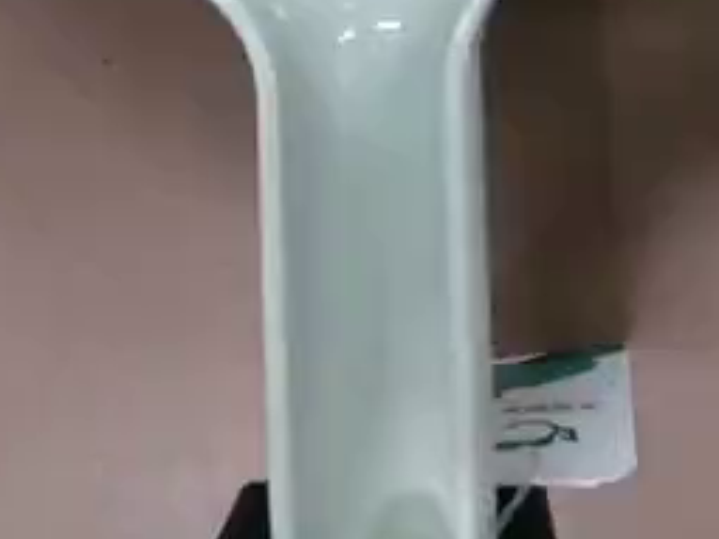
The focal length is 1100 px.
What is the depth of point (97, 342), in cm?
22.4
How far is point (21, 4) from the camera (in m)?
0.22
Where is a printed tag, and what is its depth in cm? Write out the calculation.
Position in the image: (559, 402)
Edges: (565, 354), (565, 486)
Size in the image = 486 - 354 = 132 px
Real size: about 2.7 cm
Depth = focal length * real size / size in the image = 1100 * 2.7 / 132 = 22.5 cm
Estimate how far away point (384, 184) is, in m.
0.15
